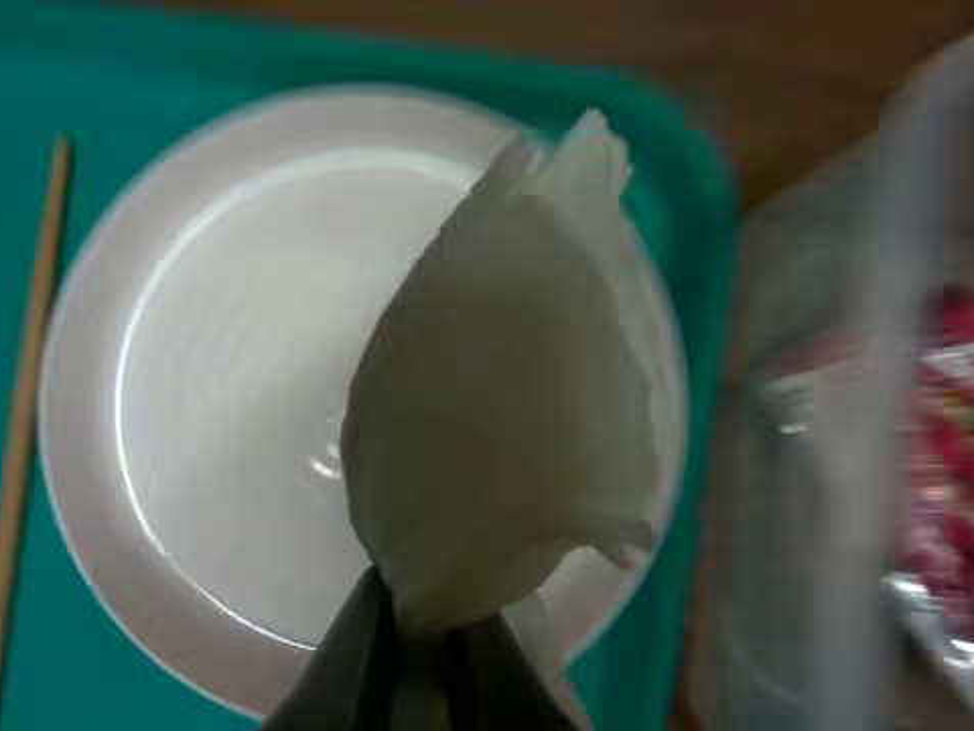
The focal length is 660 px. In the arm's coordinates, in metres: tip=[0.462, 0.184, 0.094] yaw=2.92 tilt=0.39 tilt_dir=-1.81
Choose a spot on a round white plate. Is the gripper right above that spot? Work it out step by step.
Round white plate: at (254, 246)
Going straight down, the gripper lands at: (416, 605)
Gap right in the image ≈ -0.045 m
Gap up in the image ≈ 0.063 m
Image right, in the arm's axes = (cos(yaw), sin(yaw)) = (cos(2.92), sin(2.92)) = (-0.976, 0.220)
Image up, in the arm's axes = (-sin(yaw), cos(yaw)) = (-0.220, -0.976)
Move = gap right × image right + gap up × image up = -0.045 × (-0.976, 0.220) + 0.063 × (-0.220, -0.976) = (0.030, -0.071) m
Target = tip + move = (0.462, 0.184) + (0.030, -0.071) = (0.492, 0.113) m
Distance to move = √(0.030² + (-0.071)²) = 0.077 m
Lined up (within 0.02 m)? 0.077 ≥ 0.02, so no
